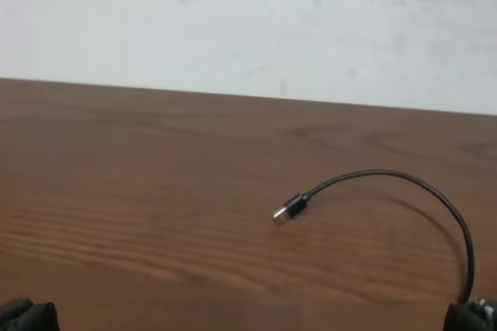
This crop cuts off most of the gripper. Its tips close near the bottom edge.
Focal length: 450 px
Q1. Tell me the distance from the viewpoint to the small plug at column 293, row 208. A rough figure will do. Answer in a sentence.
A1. The picture puts the small plug at column 293, row 208 at a depth of 39 cm.

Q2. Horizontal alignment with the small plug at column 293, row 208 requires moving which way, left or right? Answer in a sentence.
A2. To center on the small plug at column 293, row 208, the arm must translate right.

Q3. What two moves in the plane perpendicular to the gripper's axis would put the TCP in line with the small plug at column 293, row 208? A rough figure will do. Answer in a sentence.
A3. To center the small plug at column 293, row 208 on the tool axis, the gripper moves 3 cm to the right and 13 cm down.

